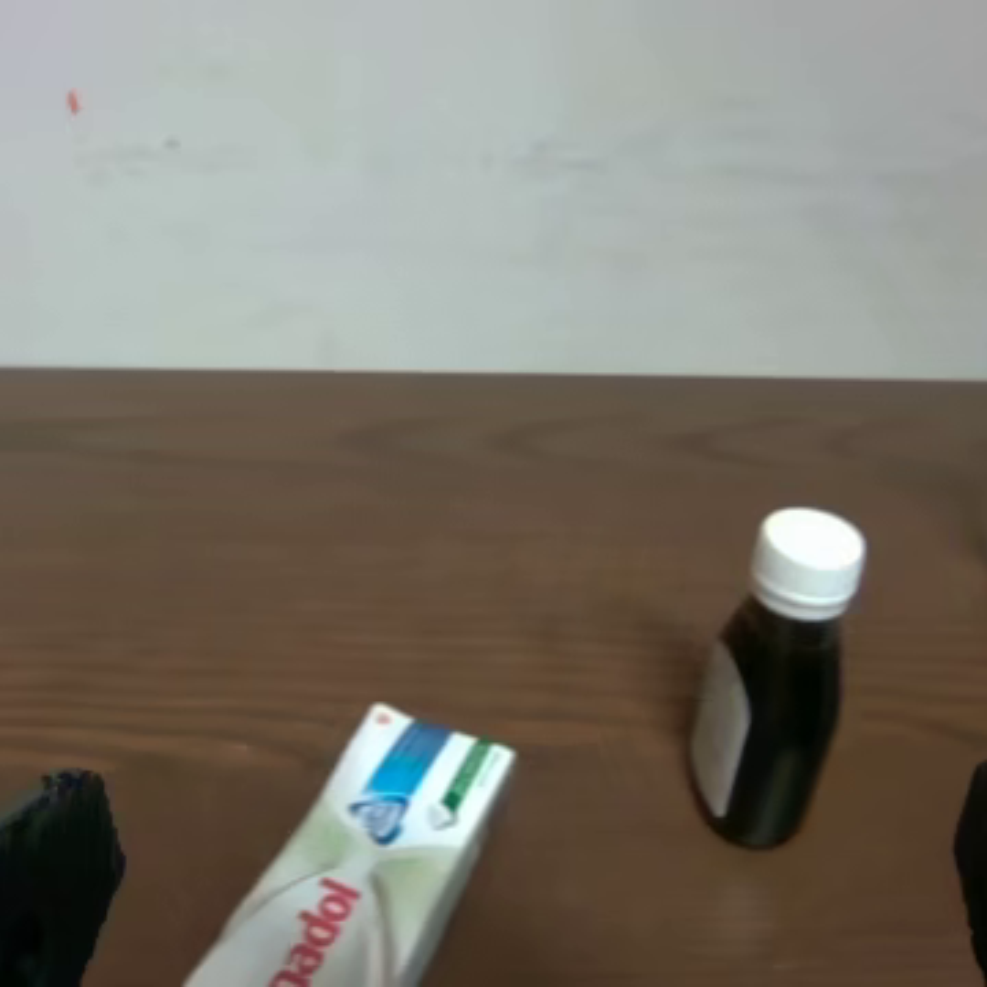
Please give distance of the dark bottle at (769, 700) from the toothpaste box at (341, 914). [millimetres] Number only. 136
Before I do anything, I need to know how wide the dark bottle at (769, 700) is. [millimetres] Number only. 39
